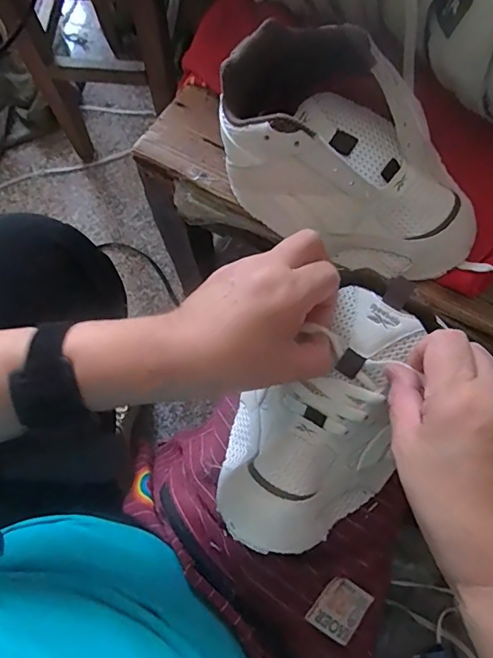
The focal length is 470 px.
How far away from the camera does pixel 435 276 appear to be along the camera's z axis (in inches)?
14.33

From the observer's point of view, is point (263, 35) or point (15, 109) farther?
point (15, 109)

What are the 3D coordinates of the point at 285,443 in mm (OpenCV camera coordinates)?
(27, 79, 322)

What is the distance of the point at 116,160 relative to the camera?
96.5cm

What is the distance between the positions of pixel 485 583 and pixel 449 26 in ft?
1.206

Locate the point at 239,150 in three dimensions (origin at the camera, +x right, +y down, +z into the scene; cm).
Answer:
(-0.5, -13.3, 34.7)

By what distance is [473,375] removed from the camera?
24.6cm

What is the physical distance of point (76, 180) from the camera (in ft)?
3.147

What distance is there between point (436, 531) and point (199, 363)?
0.152m

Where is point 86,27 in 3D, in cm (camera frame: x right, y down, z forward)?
(-35.9, -67.7, 104.5)

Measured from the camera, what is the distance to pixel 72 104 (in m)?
0.919

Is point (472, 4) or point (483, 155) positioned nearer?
point (472, 4)

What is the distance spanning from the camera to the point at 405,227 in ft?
1.168

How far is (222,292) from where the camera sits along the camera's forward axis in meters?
0.289

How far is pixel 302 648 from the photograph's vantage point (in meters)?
0.321

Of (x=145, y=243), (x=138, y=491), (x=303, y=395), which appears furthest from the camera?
(x=145, y=243)

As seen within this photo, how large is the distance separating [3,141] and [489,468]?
107.8 centimetres

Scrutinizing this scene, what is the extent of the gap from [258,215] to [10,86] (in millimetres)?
908

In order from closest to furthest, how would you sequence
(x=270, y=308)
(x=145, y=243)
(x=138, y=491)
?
(x=270, y=308) → (x=138, y=491) → (x=145, y=243)

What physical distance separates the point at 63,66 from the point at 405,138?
23.16 inches

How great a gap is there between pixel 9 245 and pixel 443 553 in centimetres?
41.3

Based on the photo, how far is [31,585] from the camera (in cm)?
29.5
